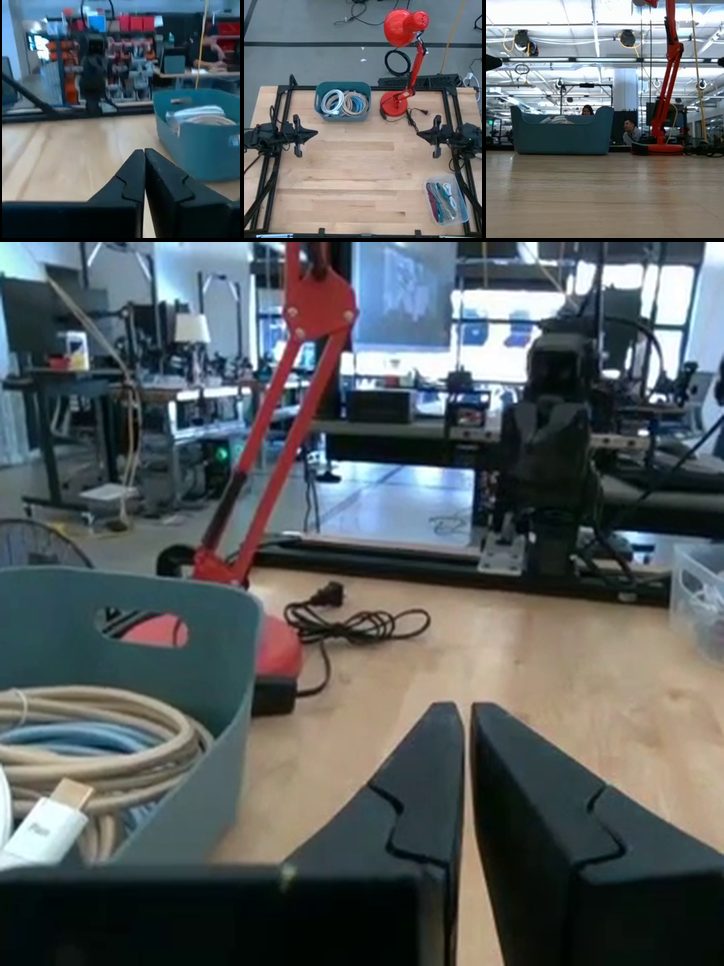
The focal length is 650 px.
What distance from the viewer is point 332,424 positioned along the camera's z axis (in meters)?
1.148

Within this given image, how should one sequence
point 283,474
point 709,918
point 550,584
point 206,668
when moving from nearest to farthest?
point 709,918 < point 206,668 < point 283,474 < point 550,584

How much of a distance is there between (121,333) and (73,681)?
493.8cm

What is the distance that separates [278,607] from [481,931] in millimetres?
438

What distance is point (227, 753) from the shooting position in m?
0.326

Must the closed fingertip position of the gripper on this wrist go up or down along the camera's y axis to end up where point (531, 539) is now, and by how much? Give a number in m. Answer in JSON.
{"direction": "up", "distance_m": 0.096}

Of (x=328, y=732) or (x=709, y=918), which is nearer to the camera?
(x=709, y=918)

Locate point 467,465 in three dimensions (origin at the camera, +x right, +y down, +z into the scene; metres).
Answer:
(0.177, -0.230, 1.082)

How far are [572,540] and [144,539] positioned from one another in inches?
147.86

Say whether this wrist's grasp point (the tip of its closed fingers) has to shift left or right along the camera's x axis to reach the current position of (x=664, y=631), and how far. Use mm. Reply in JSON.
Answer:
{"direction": "right", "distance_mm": 284}

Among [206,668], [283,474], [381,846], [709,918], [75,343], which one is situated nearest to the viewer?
[709,918]

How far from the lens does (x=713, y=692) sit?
1.661 ft

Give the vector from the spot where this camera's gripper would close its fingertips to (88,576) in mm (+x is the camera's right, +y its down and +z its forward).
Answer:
(-179, -36, 290)

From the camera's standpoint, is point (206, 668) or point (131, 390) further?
point (131, 390)

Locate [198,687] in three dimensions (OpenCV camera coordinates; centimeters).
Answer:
(-9.6, 4.9, 38.9)

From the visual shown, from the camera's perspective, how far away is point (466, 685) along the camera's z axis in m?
0.521

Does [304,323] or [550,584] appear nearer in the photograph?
[304,323]

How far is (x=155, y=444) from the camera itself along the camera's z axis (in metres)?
4.839

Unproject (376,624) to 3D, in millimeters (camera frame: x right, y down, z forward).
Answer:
(15, 20, 621)

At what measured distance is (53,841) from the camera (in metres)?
0.230

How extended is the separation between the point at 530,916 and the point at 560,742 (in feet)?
1.290

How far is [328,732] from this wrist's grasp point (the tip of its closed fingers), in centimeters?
35.6

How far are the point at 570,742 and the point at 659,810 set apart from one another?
81mm

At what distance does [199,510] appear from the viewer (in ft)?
15.759

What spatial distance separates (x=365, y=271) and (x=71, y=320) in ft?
13.945

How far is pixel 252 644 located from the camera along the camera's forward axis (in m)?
0.348

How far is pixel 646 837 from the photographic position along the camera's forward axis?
0.061m
